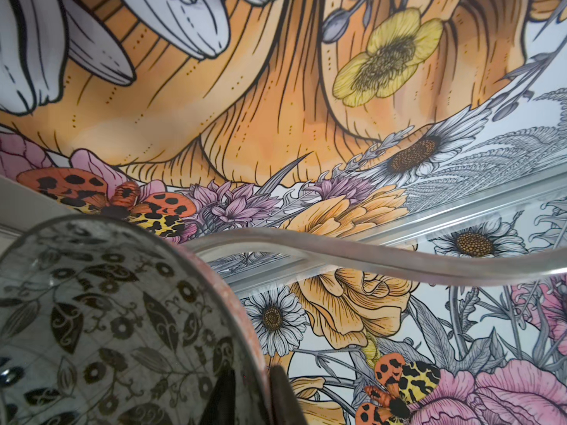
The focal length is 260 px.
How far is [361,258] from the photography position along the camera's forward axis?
0.133 metres

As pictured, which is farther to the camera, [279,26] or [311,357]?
[311,357]

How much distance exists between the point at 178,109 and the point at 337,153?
14.9 cm

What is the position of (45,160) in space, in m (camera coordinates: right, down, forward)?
(-0.155, -0.032, 0.154)

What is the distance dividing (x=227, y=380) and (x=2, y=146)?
0.182 m

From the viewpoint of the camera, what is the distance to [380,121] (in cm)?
23.3

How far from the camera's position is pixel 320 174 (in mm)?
275

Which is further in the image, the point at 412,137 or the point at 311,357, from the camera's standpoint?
the point at 311,357

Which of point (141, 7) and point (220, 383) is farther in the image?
point (141, 7)

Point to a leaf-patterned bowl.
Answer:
(96, 339)

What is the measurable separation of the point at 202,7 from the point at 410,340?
0.491 metres

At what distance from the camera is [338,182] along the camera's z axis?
0.303m

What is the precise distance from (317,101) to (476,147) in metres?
0.243

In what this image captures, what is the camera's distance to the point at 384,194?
1.223 ft

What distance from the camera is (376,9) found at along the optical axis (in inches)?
5.94

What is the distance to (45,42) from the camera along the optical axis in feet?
0.350

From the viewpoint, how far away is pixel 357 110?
0.695ft

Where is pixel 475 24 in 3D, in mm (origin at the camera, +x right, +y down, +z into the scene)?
(115, -106, 184)
